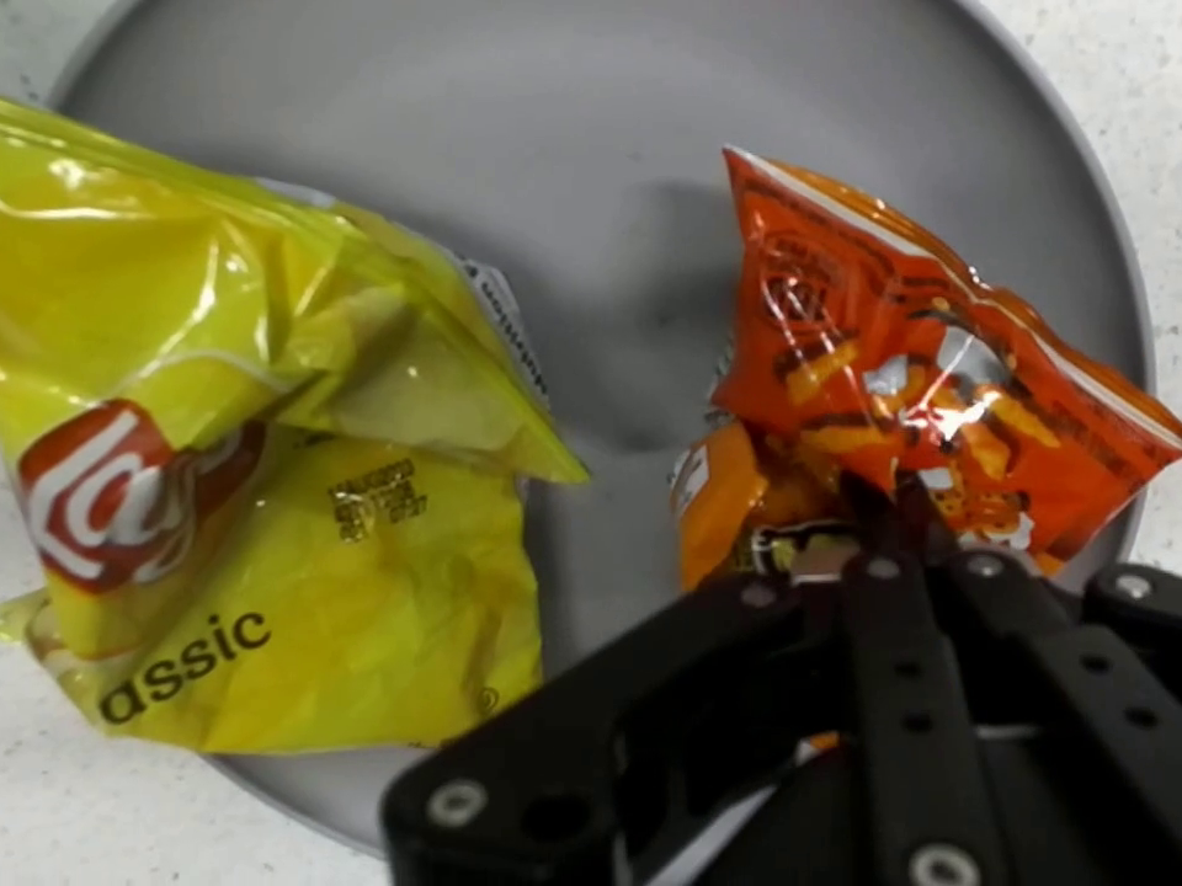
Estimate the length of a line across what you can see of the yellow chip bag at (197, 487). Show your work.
Physical size ≈ 10.0 cm
Opposite edges: (121, 734), (288, 198)
Size in pixels = √((288 - 121)² + (734 - 198)²) = 561 px
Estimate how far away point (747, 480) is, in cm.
15.8
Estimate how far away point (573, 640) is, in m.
0.245
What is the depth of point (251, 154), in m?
0.195
